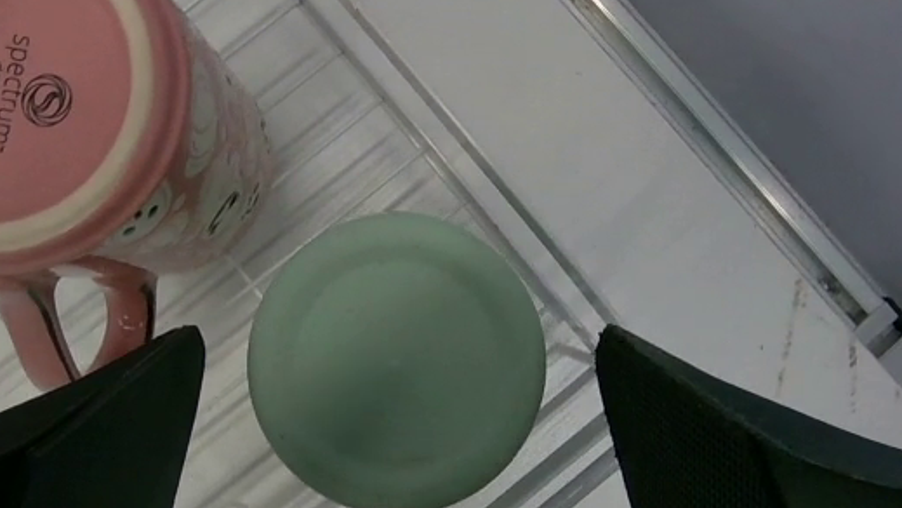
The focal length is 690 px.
Are your fingers closer to the light green cup at 397,345 or the pale pink cup at 37,126? Tell me briefly.
The light green cup, it's closer.
